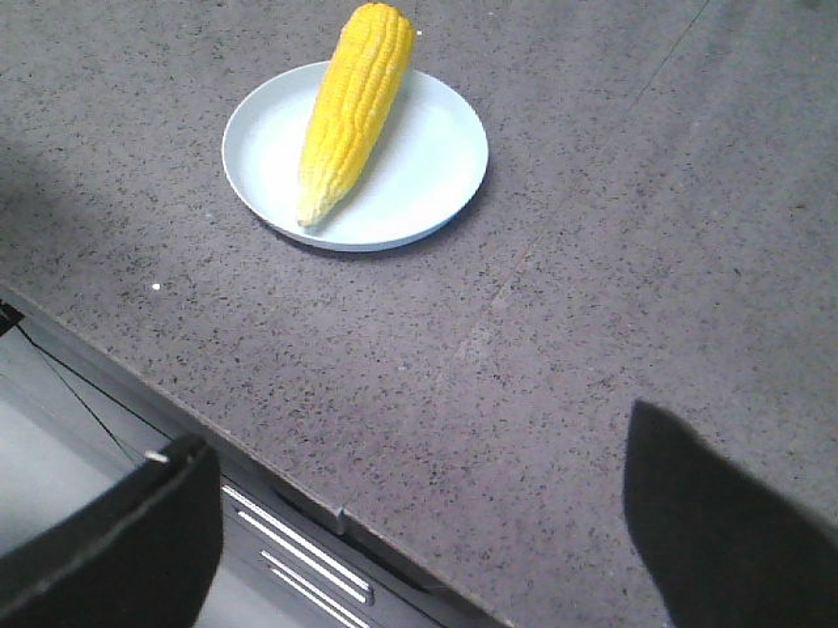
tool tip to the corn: 0.35 m
